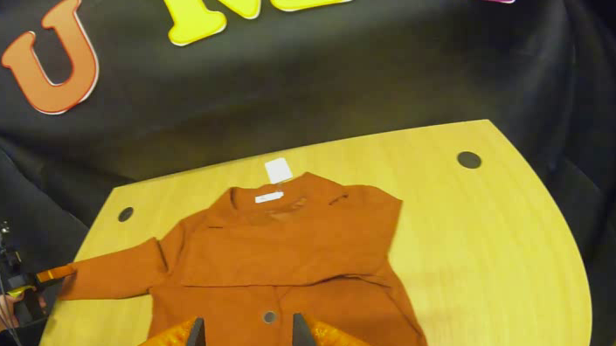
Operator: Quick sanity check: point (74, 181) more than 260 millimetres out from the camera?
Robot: yes
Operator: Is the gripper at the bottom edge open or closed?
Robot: The gripper at the bottom edge is open.
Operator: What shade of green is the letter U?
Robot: It's orange, not green.
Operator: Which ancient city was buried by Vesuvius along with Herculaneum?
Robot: Pompeii
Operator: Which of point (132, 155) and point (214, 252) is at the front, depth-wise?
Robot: point (214, 252)
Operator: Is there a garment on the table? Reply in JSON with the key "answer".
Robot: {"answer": "yes"}
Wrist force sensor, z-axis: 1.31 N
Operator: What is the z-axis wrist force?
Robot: The z-axis wrist force is 1.31 N.
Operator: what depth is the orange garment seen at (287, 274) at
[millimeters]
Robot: approximately 408 millimetres
